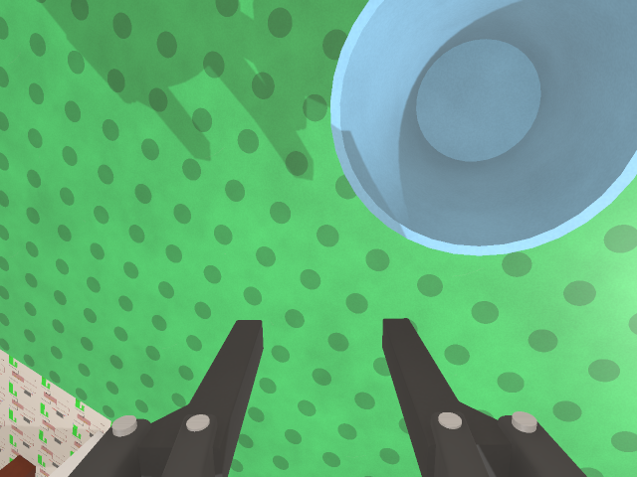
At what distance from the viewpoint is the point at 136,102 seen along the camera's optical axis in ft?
0.804

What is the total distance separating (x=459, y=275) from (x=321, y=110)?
0.368ft

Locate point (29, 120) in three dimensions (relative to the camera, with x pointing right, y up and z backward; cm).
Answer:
(-20.0, 8.2, -27.9)

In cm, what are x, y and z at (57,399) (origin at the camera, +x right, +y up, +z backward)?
(-110.2, -68.2, -170.0)

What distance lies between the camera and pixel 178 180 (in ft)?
0.831

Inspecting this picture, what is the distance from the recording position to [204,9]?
0.212m

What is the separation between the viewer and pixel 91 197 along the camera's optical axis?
28.3cm

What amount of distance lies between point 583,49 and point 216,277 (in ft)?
0.736

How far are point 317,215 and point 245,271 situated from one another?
6.5 centimetres

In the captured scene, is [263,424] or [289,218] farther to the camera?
[263,424]

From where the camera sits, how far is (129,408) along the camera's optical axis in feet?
1.143

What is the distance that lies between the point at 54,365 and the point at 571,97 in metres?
0.430

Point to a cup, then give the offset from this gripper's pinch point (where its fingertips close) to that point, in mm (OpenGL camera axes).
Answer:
[488, 117], offset (74, 87, -42)

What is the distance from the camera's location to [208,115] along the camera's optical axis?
0.759 feet

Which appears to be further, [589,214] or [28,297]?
[28,297]

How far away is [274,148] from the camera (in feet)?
0.736

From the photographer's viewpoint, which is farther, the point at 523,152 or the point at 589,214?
the point at 523,152

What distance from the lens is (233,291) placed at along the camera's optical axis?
267 millimetres
